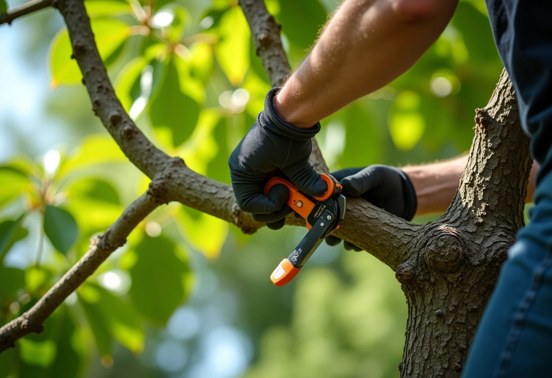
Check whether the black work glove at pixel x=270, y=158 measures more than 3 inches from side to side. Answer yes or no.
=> yes
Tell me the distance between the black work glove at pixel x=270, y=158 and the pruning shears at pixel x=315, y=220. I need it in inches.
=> I get 3.9 inches.
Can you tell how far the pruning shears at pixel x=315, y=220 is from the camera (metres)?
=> It's 0.914 metres away.
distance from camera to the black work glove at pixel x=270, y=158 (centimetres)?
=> 87.5 centimetres.
